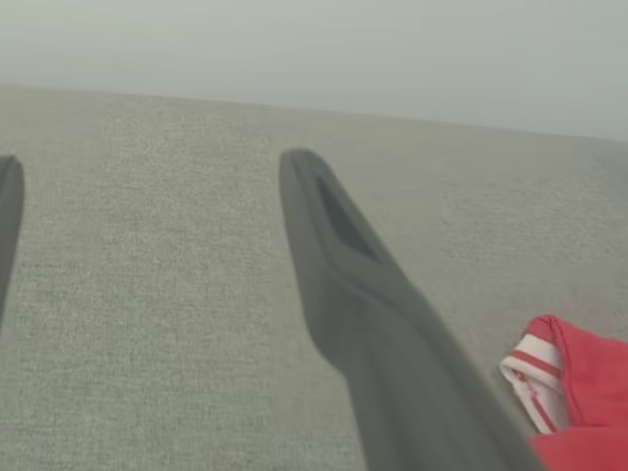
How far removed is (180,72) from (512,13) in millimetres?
342

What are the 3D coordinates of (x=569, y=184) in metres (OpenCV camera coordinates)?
(0.171, -0.037, 0.479)

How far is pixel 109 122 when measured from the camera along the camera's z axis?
1.382ft

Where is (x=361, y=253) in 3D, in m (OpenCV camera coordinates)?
(0.006, 0.002, 0.087)

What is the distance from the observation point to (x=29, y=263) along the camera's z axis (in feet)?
0.968

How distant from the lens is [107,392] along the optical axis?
0.836 feet

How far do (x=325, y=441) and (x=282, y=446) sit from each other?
17mm

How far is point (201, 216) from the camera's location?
35.4 centimetres

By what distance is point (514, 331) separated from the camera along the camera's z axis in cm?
33.9

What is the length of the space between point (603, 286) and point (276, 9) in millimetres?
388

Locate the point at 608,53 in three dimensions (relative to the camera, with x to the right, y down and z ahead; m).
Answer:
(0.311, -0.196, 0.732)

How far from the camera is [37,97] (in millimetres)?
434

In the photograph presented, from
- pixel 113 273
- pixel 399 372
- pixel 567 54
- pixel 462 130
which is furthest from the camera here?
pixel 567 54

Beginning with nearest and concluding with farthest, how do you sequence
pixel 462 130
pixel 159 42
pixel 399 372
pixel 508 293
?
pixel 399 372 < pixel 508 293 < pixel 462 130 < pixel 159 42

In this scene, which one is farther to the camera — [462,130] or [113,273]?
[462,130]

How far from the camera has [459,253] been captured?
0.378 metres

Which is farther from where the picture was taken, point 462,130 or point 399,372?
point 462,130

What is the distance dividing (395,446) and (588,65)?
2.464 feet

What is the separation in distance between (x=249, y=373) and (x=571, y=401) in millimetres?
133

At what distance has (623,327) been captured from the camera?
35.9cm

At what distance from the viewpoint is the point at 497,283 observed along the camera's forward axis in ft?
1.195

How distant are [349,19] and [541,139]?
0.721 feet

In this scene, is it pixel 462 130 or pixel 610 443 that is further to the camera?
pixel 462 130
